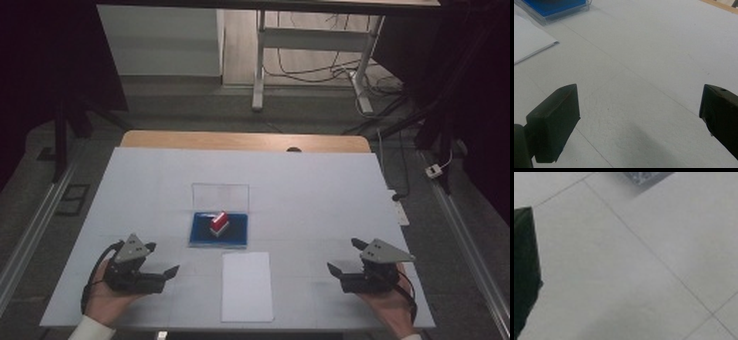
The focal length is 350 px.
**Question:** Say the depth of point (620,263). Reply in plain English.
**Answer:** 155 mm, roughly.

**Question:** Please determine how far apart point (578,174) and point (620,263) are. Reply in plain English.
**Answer:** They're about 56 mm apart.

**Question:** Looking at this photo, is point (578,174) farther from the camera than point (596,260)?
**Answer:** Yes.

**Question:** In this picture, how far from the camera is point (708,339)? Reply in plain English.
**Answer:** The depth is 138 mm.

**Question:** In terms of distance from the camera, does point (601,212) exceed point (610,327)?
**Answer:** Yes.

**Question:** Find the distance between point (604,324) and the camera. Reply in plain English.
**Answer:** 142 mm from the camera.

**Question:** Work out how far point (708,339) is from point (601,212). Reply in plain English.
**Answer:** Roughly 77 mm.

